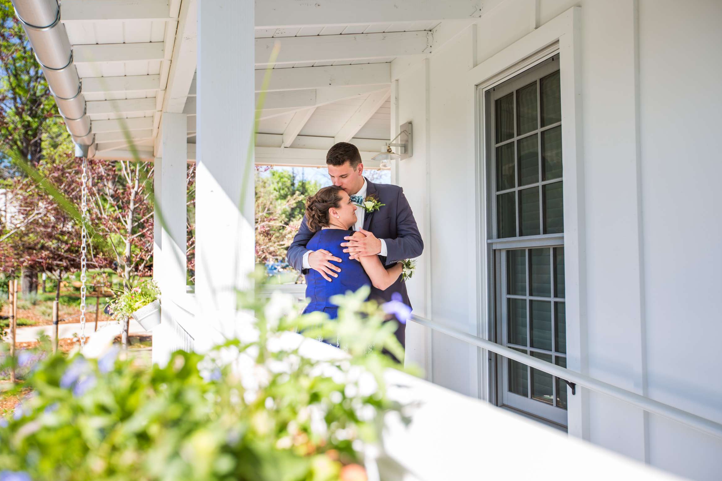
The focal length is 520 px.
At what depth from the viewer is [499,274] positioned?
330 cm

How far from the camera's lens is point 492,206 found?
3.32 metres

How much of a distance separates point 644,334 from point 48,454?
2.29 m

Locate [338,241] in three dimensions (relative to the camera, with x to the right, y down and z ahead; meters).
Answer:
(-0.12, 0.01, 2.73)

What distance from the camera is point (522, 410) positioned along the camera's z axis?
3.15 meters

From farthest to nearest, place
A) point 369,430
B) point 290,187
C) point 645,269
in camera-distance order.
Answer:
point 290,187 → point 645,269 → point 369,430

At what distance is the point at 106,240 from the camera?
33.3 inches

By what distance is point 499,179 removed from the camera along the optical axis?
3.30 m

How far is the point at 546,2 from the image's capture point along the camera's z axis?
111 inches

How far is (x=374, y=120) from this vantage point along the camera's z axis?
6311mm

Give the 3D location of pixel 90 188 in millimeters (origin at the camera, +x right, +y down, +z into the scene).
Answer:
(-5222, -997, 10143)

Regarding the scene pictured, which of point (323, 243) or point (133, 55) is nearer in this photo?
point (323, 243)

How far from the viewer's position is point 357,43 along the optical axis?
13.0ft

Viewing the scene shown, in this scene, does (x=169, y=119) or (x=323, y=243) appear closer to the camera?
(x=323, y=243)

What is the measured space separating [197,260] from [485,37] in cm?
261

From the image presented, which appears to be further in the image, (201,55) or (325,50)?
(325,50)

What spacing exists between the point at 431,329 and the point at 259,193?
10579 mm

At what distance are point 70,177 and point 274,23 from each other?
9.24m

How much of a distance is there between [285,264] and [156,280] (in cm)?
767

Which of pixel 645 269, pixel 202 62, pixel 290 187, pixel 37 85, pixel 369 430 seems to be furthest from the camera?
pixel 290 187

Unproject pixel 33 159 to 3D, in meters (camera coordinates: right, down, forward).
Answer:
(-7.45, -1.84, 11.97)

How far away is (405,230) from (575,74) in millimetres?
1256

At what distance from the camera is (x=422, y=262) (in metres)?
4.08
